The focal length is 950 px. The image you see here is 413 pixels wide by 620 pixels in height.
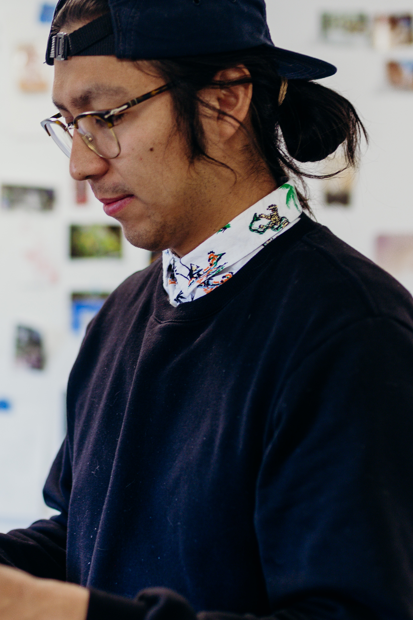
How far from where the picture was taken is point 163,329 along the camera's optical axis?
1044mm

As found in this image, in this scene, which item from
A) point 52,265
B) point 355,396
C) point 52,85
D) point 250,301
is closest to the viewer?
point 355,396

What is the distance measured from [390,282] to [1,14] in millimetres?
1749

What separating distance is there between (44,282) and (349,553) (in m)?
1.77

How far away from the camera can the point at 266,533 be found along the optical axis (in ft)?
2.75

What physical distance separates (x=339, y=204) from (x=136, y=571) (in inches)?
69.5

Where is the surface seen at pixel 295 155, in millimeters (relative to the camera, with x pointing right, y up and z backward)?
(100, 173, -1112)

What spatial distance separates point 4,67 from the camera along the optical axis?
2.40 m

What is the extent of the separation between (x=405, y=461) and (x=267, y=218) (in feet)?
1.05

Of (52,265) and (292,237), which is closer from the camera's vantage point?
(292,237)

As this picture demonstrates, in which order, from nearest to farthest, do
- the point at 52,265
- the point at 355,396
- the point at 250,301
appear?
the point at 355,396 → the point at 250,301 → the point at 52,265

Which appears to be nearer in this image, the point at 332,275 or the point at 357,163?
the point at 332,275

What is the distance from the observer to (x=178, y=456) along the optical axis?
95cm

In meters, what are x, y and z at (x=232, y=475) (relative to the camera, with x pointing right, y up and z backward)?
(0.02, -0.15, -0.88)

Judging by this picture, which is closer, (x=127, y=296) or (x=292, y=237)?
(x=292, y=237)

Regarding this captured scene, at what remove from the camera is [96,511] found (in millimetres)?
1057

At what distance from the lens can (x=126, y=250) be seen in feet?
8.15

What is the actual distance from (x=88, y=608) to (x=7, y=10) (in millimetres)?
1960

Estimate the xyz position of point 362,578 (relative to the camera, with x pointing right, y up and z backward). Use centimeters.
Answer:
(13, -22, -76)

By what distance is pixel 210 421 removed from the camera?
0.93 metres

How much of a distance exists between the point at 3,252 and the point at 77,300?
8.8 inches

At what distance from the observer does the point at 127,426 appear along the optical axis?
101 cm

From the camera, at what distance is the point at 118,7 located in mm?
964
